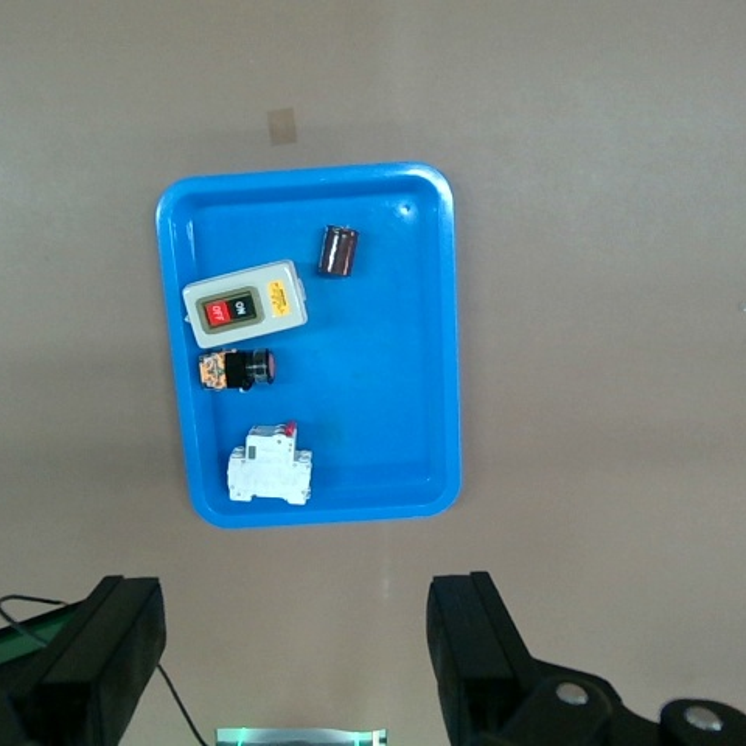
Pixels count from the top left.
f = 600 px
(1) Does the brown cylinder seen at (x=341, y=240) lie left or right of the jaws?
Solution: right
(2) Does the end effector have to travel left to line up with the blue tray seen at (x=369, y=389)? Answer yes or no.
Solution: no
(3) How much farther forward along the approach axis is the blue tray seen at (x=369, y=389) than the fingertips? Roughly is fine.
Solution: 428 millimeters
(4) How far ahead, along the approach direction, is the brown cylinder seen at (x=341, y=240) from the gripper fingers? Roughly is fine.
Solution: 384 millimeters
